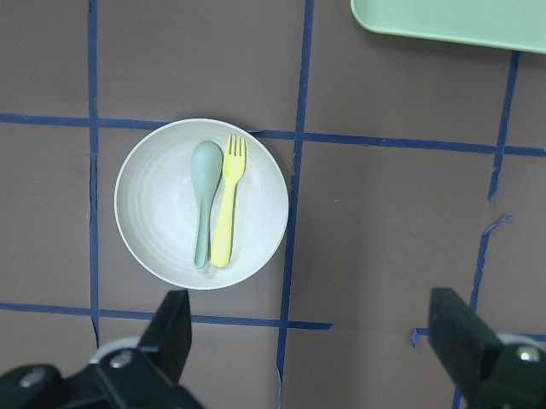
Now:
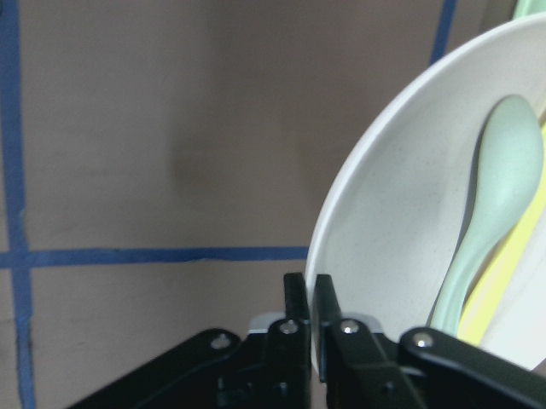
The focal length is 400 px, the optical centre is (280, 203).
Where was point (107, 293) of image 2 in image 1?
[132, 144]
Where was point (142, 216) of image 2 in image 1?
[148, 102]
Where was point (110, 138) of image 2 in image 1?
[133, 61]
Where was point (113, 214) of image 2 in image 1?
[135, 101]
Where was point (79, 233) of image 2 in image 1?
[119, 110]
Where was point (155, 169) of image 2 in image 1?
[154, 78]
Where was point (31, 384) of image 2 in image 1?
[96, 193]
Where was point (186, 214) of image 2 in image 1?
[169, 102]
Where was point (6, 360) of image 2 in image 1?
[85, 177]
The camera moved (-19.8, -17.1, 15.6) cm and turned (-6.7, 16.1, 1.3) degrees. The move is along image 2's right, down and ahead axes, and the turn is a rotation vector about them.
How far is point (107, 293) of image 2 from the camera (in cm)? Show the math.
Same point in image 1: (132, 144)
Lens distortion: small
With the camera's turn undone = (132, 144) rotated by (6.7, -16.1, -1.3) degrees = (-24, 86)
Disparity in y = 86 - 293 = -207 px
Pixels from centre = 86 - 203 = -117 px
Depth = (focal length * move down - pixels from centre * move ahead) / disparity = (400 * (-17.1) - (-117) * 15.6) / (-207) = (-6840 - (-1825.2)) / (-207) = -5014.8 / (-207) = 24.2 cm
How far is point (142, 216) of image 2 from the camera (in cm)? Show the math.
Same point in image 1: (148, 102)
Lens distortion: small
With the camera's turn undone = (148, 102) rotated by (6.7, -16.1, -1.3) degrees = (-6, 35)
Disparity in y = 35 - 216 = -181 px
Pixels from centre = 35 - 203 = -168 px
Depth = (focal length * move down - pixels from centre * move ahead) / disparity = (400 * (-17.1) - (-168) * 15.6) / (-181) = (-6840 - (-2620.8)) / (-181) = -4219.2 / (-181) = 23.3 cm
